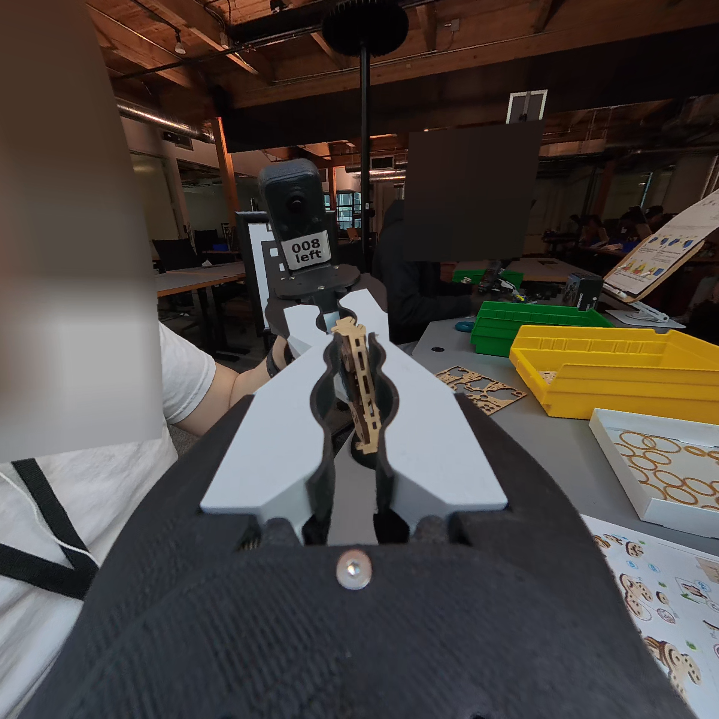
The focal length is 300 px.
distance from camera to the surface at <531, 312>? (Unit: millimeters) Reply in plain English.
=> Seen from the camera, the surface at <531, 312> lies at a depth of 880 mm.
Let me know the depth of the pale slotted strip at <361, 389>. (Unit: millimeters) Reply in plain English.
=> The camera is separated from the pale slotted strip at <361, 389> by 152 mm.
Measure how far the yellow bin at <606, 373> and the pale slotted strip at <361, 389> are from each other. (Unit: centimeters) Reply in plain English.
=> The distance separating the yellow bin at <606, 373> and the pale slotted strip at <361, 389> is roughly 47.3 cm.
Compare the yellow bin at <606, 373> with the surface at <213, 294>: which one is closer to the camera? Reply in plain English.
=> Between the yellow bin at <606, 373> and the surface at <213, 294>, the one closer to the camera is the yellow bin at <606, 373>.
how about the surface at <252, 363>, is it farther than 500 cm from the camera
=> nope
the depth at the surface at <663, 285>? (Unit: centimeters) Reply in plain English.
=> The distance between the lens and the surface at <663, 285> is 311.2 cm.
